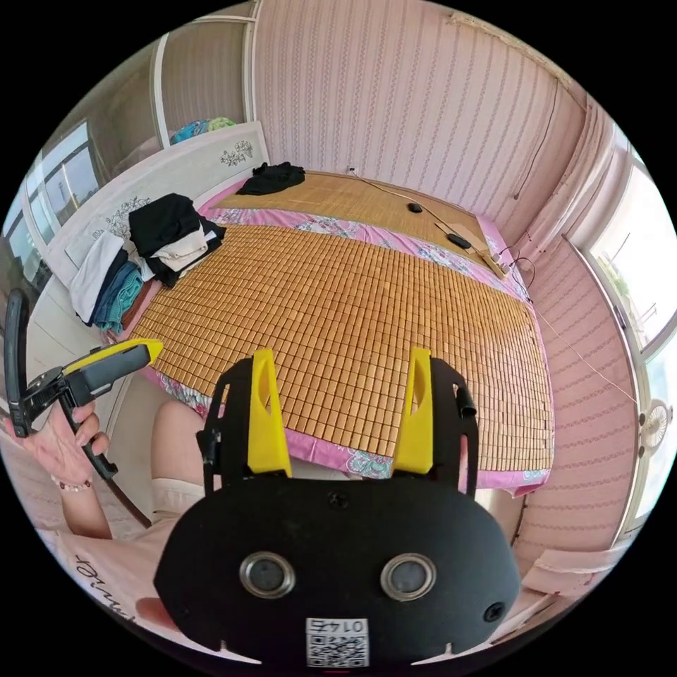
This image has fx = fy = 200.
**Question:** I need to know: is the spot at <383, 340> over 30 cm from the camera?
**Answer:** Yes.

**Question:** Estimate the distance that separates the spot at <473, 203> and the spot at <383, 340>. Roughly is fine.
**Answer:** About 171 cm.

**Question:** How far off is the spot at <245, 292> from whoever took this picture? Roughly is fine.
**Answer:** About 70 cm.

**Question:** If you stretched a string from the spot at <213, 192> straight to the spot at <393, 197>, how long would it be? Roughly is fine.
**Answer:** About 138 cm.

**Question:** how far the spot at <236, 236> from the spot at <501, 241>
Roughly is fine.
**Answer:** About 183 cm.

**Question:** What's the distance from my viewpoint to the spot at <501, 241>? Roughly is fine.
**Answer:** About 111 cm.

